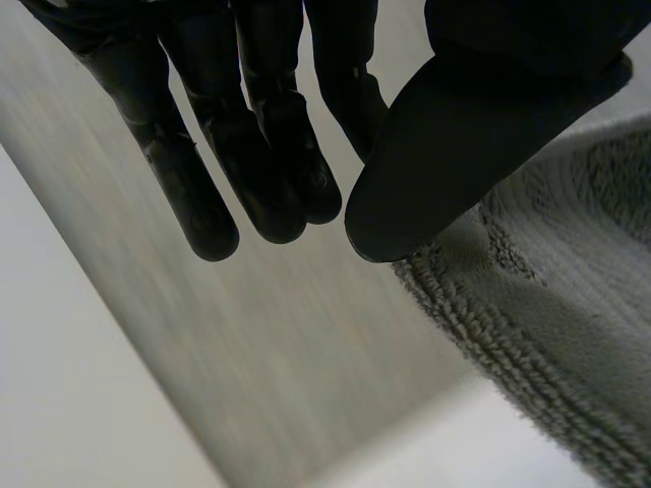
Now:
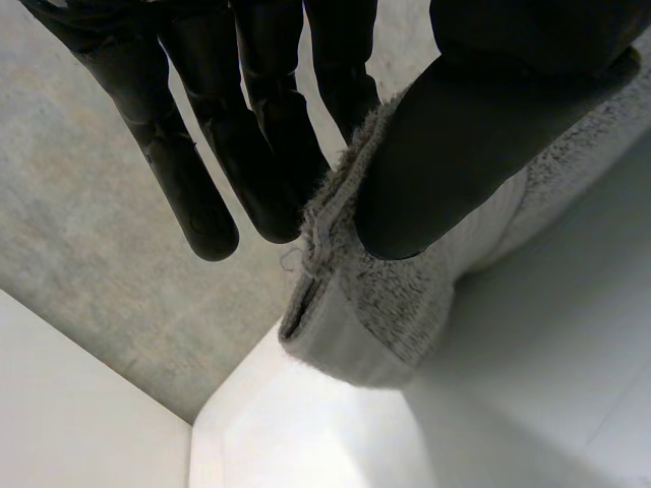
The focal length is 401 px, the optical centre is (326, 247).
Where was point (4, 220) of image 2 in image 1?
[135, 239]
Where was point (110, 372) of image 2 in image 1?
[189, 437]
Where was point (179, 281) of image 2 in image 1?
[291, 351]
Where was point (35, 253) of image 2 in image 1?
[153, 281]
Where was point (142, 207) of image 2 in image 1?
[273, 257]
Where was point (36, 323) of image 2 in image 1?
[132, 360]
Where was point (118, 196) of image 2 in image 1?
[251, 239]
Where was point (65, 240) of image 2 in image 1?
[185, 274]
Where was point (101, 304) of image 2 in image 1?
[201, 354]
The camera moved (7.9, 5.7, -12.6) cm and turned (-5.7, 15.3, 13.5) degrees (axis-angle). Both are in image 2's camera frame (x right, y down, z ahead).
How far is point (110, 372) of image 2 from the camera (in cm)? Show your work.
Same point in image 1: (189, 437)
Lens distortion: small
Corrected for the turn = (189, 437) rotated by (5.7, -15.3, -13.5) degrees = (116, 451)
Parallax in y = 451 - 372 = 79 px
Pixels from centre = 451 - 247 = 204 px
Depth = (focal length × move down - pixels from centre × move ahead) / parallax = (401 × 5.7 - 204 × (-12.6)) / 79 = (2285.7 - (-2570.4)) / 79 = 4856.1 / 79 = 61.5 cm
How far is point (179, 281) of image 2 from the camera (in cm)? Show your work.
Same point in image 1: (291, 351)
Lens distortion: small
Corrected for the turn = (291, 351) rotated by (5.7, -15.3, -13.5) degrees = (203, 332)
Parallax in y = 332 - 281 = 51 px
Pixels from centre = 332 - 247 = 85 px
Depth = (focal length × move down - pixels from centre × move ahead) / parallax = (401 × 5.7 - 85 × (-12.6)) / 51 = (2285.7 - (-1071)) / 51 = 3356.7 / 51 = 65.8 cm
